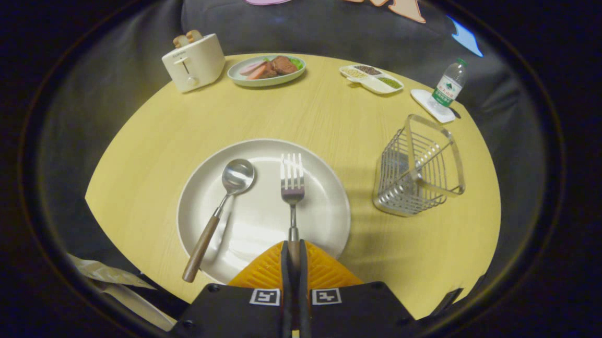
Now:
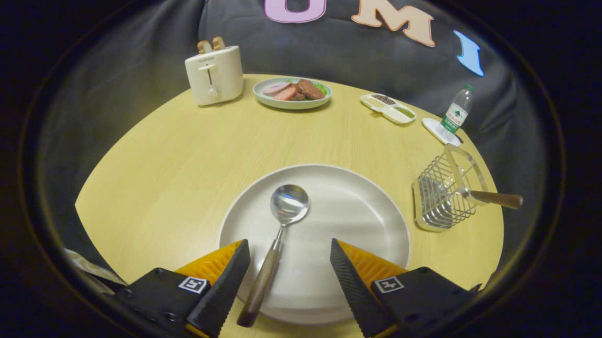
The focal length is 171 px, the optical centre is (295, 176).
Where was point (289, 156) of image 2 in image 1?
[250, 132]
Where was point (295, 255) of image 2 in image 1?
[239, 222]
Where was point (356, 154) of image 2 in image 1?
[317, 126]
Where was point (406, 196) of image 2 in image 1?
[368, 170]
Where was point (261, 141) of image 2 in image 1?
[228, 120]
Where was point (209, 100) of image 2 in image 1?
[189, 87]
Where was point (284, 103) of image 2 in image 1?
[254, 81]
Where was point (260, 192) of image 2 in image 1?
[215, 167]
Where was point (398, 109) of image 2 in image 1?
[382, 80]
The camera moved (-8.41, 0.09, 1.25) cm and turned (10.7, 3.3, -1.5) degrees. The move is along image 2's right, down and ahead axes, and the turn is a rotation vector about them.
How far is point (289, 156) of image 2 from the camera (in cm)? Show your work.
Match in image 1: (250, 132)
Lens distortion: too large to triangulate
Depth ≈ 27.8 cm
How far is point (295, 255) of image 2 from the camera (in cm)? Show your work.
Match in image 1: (239, 222)
Lens distortion: too large to triangulate
Depth ≈ 16.9 cm
